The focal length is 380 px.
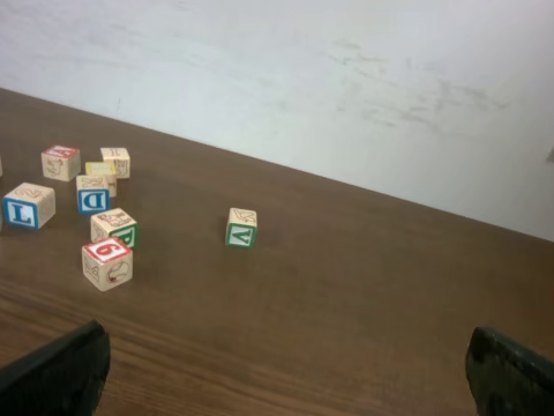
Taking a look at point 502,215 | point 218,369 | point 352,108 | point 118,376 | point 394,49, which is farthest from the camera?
point 502,215

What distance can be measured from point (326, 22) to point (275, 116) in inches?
6.04

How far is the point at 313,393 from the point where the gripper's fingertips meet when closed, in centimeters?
21.0

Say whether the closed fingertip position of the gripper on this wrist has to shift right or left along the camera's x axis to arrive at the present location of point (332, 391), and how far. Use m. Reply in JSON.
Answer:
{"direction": "right", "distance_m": 0.040}

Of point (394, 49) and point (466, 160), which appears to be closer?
point (394, 49)

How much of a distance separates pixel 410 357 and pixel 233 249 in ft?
0.661

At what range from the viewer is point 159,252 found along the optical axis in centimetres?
37.5

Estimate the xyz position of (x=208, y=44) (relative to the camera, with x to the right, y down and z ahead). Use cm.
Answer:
(-10.2, -24.4, 55.9)

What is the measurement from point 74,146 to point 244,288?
0.341m

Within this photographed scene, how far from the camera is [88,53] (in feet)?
1.950

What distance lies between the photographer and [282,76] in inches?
22.19

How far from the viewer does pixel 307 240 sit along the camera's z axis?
0.449 metres

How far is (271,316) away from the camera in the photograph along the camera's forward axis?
33.3cm

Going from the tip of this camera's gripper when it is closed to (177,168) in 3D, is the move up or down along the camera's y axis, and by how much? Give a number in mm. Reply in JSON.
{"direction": "up", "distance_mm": 91}

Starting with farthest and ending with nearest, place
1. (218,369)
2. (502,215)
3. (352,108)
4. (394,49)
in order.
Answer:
(502,215) → (352,108) → (394,49) → (218,369)

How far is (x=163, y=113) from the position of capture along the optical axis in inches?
24.50

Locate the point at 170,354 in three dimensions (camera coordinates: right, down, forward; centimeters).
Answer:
(-7.9, 10.8, 27.9)

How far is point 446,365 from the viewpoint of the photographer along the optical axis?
0.326 metres

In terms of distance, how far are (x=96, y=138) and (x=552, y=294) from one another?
66.6 centimetres

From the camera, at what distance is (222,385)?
0.267m

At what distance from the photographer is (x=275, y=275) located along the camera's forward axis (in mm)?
383

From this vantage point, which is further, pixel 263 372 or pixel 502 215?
pixel 502 215

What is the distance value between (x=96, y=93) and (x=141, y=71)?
0.093 m

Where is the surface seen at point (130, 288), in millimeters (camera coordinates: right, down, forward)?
(-126, 69, 326)

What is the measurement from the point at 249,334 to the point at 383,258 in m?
0.213

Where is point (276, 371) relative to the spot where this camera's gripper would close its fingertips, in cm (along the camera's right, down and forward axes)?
(-0.2, 9.0, 19.1)

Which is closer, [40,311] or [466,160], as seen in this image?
[40,311]
